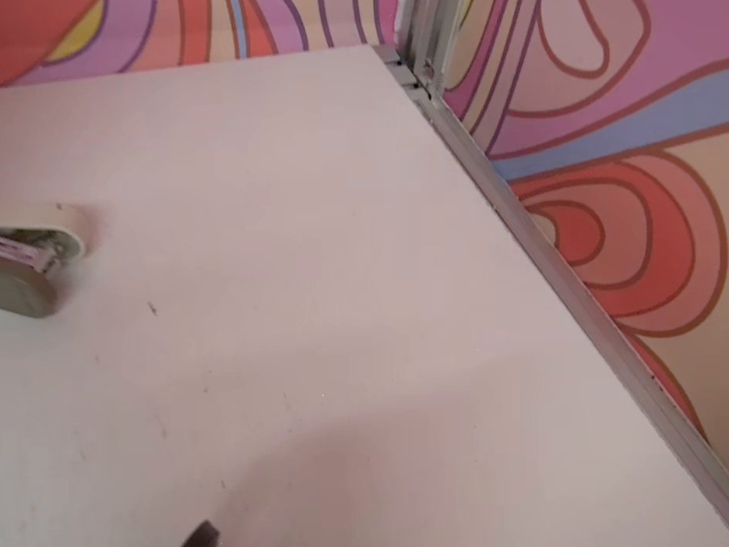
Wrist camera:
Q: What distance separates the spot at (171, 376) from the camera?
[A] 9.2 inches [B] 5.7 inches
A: A
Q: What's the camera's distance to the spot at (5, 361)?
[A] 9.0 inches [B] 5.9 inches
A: A
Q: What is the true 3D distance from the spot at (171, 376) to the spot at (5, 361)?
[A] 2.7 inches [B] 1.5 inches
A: A
